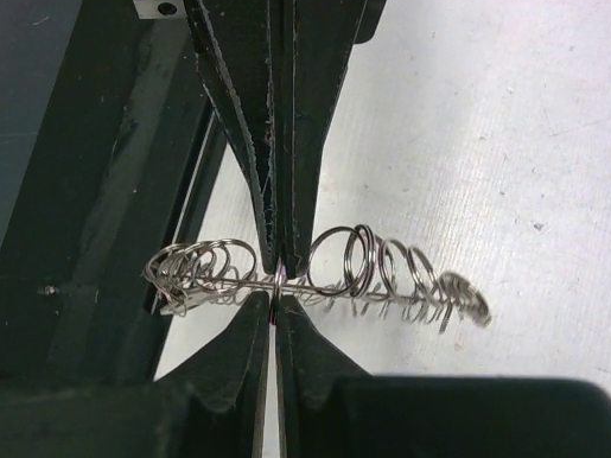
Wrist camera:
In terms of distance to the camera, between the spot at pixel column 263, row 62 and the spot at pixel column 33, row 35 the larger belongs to the spot at pixel column 33, row 35.
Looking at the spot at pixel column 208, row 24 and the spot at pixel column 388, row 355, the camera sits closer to the spot at pixel column 208, row 24.
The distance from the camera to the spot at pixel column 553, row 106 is 319 millimeters.
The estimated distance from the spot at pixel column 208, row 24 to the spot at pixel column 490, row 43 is 285 millimeters.
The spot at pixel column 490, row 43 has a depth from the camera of 331 millimeters.
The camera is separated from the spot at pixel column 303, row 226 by 127 millimeters.
